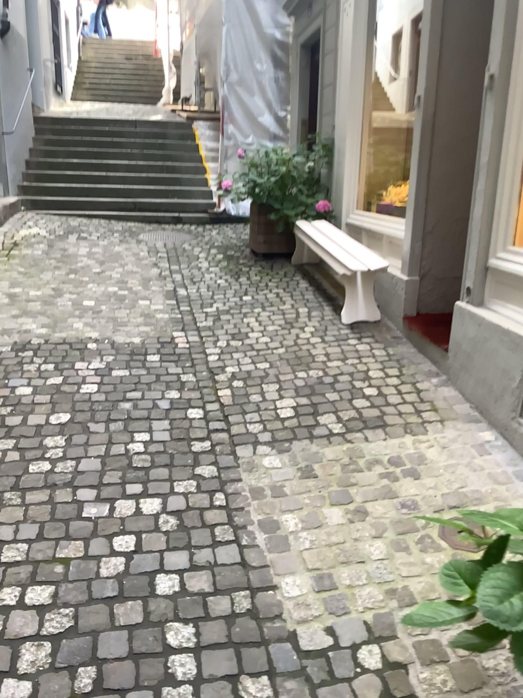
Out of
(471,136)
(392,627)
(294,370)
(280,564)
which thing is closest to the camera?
(392,627)

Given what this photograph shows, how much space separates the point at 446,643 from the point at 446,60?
11.5ft

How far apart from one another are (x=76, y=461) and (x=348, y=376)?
164cm

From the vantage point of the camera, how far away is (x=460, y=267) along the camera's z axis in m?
3.94

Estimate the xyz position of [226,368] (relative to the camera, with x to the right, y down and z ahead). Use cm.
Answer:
(-21, 17, 361)

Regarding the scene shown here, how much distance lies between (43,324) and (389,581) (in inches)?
120

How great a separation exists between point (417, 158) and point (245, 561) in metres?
2.99

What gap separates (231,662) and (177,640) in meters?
0.18

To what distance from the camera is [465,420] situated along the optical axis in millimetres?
2969

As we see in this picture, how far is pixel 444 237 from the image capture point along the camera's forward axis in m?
3.93

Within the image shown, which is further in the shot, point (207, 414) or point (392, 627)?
point (207, 414)

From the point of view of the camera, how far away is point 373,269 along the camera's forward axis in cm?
437

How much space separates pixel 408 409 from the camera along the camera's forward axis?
3.08 meters

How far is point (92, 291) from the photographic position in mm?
4895

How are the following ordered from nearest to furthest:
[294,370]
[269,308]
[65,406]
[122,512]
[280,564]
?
1. [280,564]
2. [122,512]
3. [65,406]
4. [294,370]
5. [269,308]

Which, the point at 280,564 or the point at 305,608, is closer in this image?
the point at 305,608

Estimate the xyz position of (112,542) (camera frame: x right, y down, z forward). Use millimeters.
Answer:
(-546, 738, 2123)

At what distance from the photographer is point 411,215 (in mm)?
4016

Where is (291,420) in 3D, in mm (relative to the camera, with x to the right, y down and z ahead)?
(163, 411, 3027)

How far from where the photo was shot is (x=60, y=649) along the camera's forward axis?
66.7 inches

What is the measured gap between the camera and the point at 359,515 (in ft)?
7.59

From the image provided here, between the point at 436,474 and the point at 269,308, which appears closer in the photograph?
the point at 436,474

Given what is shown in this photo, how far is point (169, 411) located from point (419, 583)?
5.17ft
